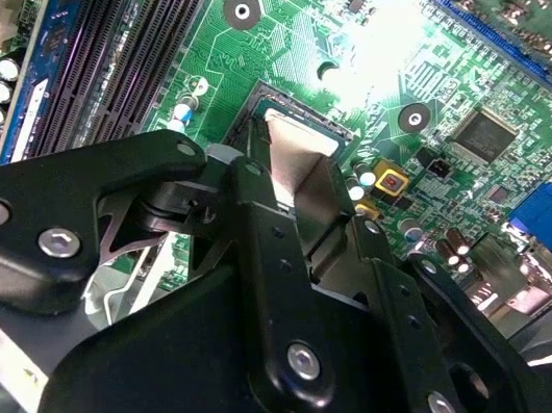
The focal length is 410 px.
### How much farther away does the spot at [535, 186] sit than the spot at [297, 378]? Roughly is fine. Reply in plain English.
Roughly 11 centimeters.

### Could you estimate how much farther the spot at [48, 21] is from the camera than the spot at [6, 331]? Roughly is fine. Reply in plain English.
Around 4 centimeters, I think.

### Is the spot at [85, 112] at a shallower depth than the spot at [22, 220]? Reply YES or NO.
NO

### camera to the spot at [180, 69] distance pls
Roughly is fine. Reply in plain English.
It's about 14 centimeters away.

### Straight-line distance, the spot at [22, 220] to the spot at [297, 378]? Roughly is fine. Reply in plain English.
Best guess: 5 centimeters.

